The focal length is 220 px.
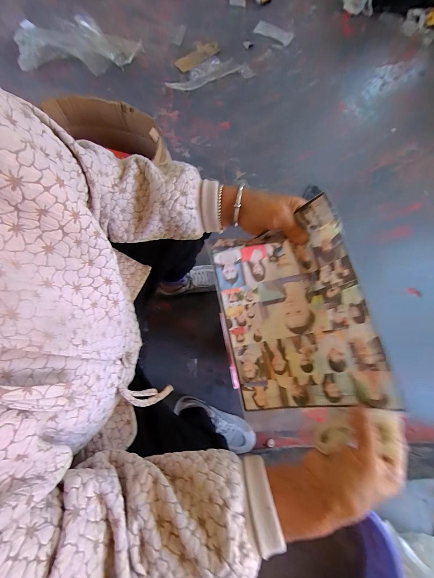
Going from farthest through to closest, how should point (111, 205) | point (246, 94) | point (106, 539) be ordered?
1. point (246, 94)
2. point (111, 205)
3. point (106, 539)

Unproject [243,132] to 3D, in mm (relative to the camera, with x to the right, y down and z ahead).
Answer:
(126, -751, 1070)

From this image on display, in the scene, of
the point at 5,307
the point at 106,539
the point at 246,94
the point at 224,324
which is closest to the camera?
the point at 5,307

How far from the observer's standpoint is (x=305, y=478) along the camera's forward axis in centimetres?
22.7

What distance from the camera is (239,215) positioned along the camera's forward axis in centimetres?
31.4

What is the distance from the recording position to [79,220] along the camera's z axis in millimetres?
193

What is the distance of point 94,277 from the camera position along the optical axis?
22.9 centimetres

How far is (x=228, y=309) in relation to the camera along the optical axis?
0.992ft

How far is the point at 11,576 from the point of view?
14.0 centimetres

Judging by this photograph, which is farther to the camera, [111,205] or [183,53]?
[183,53]

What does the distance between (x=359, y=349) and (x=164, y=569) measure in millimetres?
276

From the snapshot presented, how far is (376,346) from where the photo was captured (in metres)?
0.239

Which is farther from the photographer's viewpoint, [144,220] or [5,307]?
[144,220]

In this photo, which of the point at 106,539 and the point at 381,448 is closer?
the point at 106,539

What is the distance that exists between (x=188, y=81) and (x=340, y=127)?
0.731m

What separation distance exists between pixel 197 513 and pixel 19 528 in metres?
0.142

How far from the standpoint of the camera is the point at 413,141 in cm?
103.1

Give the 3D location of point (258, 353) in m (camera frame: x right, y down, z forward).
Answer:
(0.055, 0.086, 0.301)

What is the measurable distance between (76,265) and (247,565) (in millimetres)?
303

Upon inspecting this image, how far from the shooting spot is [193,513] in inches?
8.47

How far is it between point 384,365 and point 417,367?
844 millimetres

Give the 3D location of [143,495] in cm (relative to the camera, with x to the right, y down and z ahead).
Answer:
(-7.2, 20.4, 22.1)

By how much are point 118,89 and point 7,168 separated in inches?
46.14
